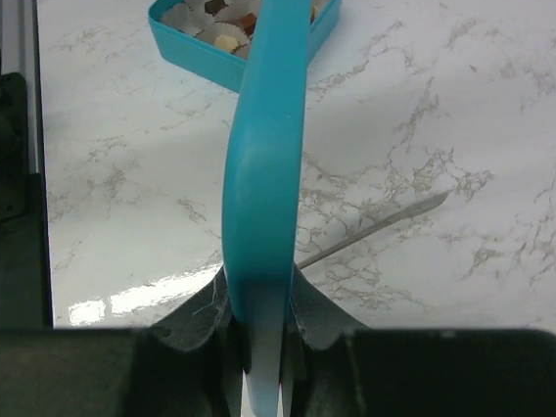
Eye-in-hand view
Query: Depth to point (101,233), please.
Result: It's 39.5 cm away.
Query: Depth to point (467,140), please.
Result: It's 44.3 cm away.
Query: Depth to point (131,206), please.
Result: It's 40.7 cm away.
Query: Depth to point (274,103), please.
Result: It's 6.8 cm away.
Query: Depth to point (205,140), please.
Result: It's 43.9 cm away.
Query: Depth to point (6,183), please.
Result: It's 40.1 cm away.
